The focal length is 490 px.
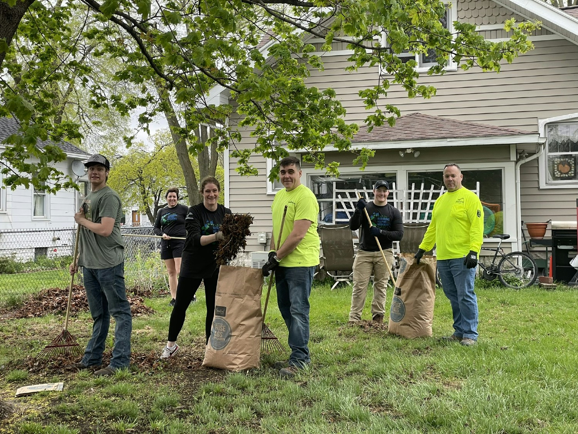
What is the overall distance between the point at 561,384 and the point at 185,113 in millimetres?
4897

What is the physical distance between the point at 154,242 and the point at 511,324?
8141 mm

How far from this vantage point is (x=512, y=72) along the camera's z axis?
10867mm

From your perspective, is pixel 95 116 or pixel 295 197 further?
pixel 95 116

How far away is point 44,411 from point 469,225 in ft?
14.9

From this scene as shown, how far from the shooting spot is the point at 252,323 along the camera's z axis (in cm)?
463

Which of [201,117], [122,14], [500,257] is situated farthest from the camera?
[500,257]

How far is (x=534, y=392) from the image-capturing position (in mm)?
3803

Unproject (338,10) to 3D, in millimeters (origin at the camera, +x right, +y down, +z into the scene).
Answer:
(550, -2288, 5391)

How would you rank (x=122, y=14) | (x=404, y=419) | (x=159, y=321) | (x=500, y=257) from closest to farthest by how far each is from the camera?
(x=404, y=419)
(x=122, y=14)
(x=159, y=321)
(x=500, y=257)

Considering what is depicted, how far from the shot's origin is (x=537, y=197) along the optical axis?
10.7 m

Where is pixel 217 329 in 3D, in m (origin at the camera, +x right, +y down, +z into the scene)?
(-0.69, 1.08, 4.67)

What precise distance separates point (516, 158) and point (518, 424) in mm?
8001

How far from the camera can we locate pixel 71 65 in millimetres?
6363

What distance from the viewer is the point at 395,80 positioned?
5766 millimetres

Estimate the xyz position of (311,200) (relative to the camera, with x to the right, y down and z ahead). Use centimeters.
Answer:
(22, -16, 464)

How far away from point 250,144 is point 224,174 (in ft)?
3.19

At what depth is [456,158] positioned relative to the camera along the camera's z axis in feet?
34.2

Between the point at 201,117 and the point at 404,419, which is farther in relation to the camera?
the point at 201,117

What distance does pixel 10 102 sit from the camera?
3.19 m

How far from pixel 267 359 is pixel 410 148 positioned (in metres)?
6.76

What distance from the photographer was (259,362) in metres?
4.74

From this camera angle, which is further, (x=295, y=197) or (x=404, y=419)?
(x=295, y=197)
